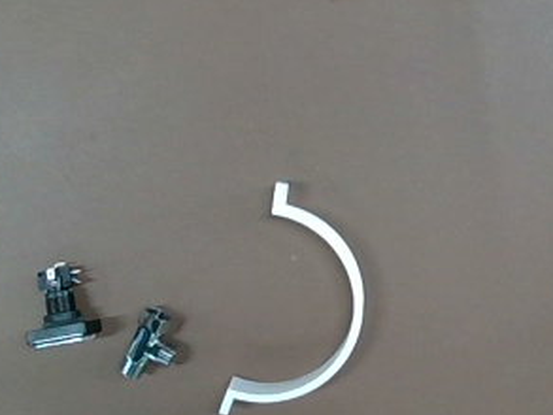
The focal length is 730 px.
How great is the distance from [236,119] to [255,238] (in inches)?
3.86

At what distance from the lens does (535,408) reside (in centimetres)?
58.6

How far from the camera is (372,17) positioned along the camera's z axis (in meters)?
0.577

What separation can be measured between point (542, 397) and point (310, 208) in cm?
24.6

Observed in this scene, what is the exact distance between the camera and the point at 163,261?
617 millimetres

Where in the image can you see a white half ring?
(357, 306)

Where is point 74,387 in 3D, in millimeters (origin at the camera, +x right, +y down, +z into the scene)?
(-170, 153, 637)

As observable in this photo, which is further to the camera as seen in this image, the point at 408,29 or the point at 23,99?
the point at 23,99

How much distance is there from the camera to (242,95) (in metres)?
0.596

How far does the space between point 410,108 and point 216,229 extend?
0.186 meters

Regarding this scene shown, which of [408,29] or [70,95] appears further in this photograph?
[70,95]

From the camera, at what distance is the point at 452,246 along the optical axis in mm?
584

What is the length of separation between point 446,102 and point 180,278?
0.855 ft

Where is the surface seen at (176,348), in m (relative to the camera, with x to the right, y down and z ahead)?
(-0.082, 0.118, 0.622)

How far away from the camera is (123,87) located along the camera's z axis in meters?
0.608

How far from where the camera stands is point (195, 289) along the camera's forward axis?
0.615m

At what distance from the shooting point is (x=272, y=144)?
0.596m
